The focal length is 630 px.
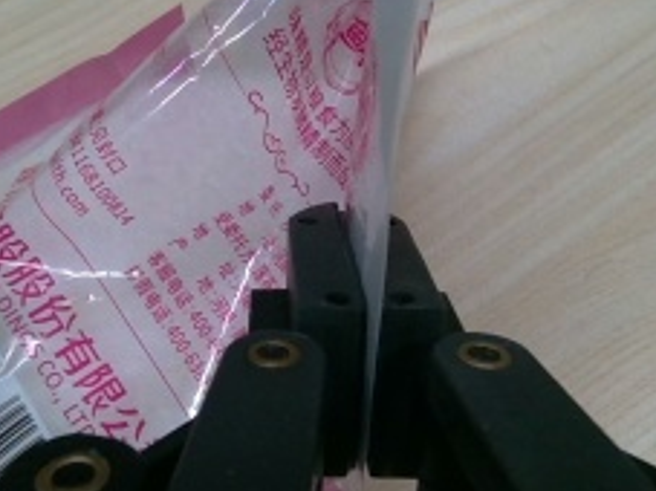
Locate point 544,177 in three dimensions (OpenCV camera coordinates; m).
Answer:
(0.058, -0.018, 0.173)

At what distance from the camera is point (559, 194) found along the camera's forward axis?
171mm

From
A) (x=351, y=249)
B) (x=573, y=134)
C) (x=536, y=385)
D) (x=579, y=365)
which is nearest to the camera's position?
(x=536, y=385)

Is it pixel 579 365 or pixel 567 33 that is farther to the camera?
pixel 567 33

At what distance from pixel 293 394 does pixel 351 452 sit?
1.9 centimetres

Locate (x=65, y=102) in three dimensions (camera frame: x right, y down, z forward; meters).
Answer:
(-0.079, -0.043, 0.186)

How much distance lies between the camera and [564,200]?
17.0cm

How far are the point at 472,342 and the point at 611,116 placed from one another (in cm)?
12.7

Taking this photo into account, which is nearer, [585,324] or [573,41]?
[585,324]

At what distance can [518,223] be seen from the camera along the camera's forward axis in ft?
0.55

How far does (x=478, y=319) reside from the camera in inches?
6.29

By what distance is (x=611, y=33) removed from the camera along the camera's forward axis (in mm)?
188

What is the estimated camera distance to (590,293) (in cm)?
16.1

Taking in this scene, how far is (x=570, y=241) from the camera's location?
0.545ft

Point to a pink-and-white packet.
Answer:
(166, 246)

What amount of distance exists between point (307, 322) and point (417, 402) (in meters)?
0.02

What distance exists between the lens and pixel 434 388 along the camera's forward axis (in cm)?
7.3

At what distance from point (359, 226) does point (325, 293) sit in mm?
16
